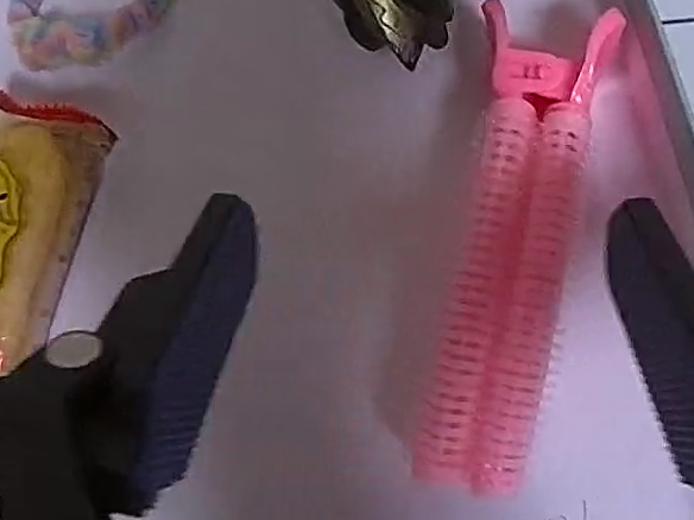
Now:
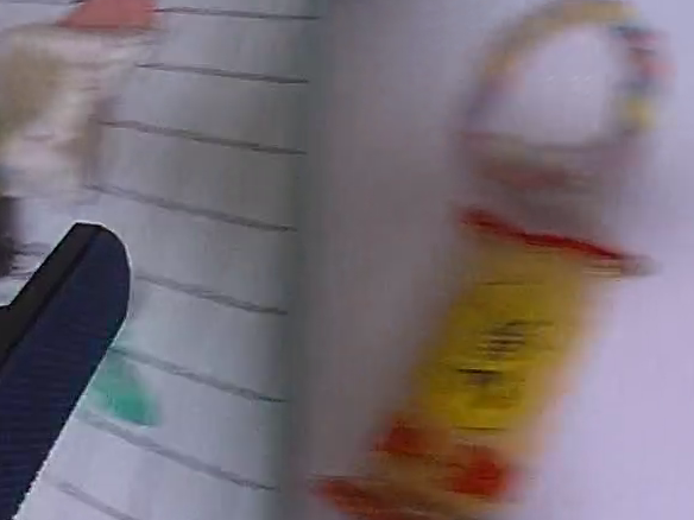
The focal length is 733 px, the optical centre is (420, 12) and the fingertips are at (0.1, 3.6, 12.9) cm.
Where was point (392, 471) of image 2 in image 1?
out of view
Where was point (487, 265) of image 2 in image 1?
out of view
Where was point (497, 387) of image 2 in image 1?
out of view
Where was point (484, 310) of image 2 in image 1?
out of view
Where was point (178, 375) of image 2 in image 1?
out of view
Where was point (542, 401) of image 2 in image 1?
[19, 277]
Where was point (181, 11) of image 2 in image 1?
out of view
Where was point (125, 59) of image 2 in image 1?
out of view
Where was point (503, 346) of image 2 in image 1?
out of view
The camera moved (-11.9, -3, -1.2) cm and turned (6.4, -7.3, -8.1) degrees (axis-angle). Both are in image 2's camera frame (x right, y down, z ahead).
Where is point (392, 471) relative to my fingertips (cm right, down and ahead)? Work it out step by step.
In image 1: out of view, so can't triangulate
Estimated depth ≈ 16.3 cm
Right of the camera ≈ -0.7 cm
Down from the camera ≈ 11.9 cm
Offset = (right, down, depth) − fingertips = (-0.7, 11.9, 16.3) − (0.1, 3.6, 12.9) = (-0.8, 8.3, 3.4) cm
Is that point where the fingertips would close? no
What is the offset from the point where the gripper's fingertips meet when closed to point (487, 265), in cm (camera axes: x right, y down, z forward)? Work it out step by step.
In image 1: out of view, so can't triangulate
Estimated depth ≈ 19.3 cm
Right of the camera ≈ 1.8 cm
Down from the camera ≈ 7.0 cm
Offset = (right, down, depth) − fingertips = (1.8, 7.0, 19.3) − (0.1, 3.6, 12.9) = (1.7, 3.4, 6.4) cm
Is that point where the fingertips would close? no
